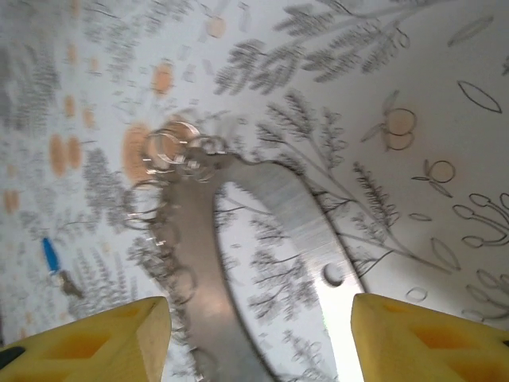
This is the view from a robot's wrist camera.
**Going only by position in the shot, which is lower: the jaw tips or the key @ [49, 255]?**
The jaw tips

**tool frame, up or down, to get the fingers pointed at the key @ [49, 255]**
Down

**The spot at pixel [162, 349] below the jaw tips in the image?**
Yes

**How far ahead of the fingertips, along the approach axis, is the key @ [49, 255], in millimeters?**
Approximately 205 millimeters

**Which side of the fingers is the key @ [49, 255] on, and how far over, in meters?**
0.225 meters left

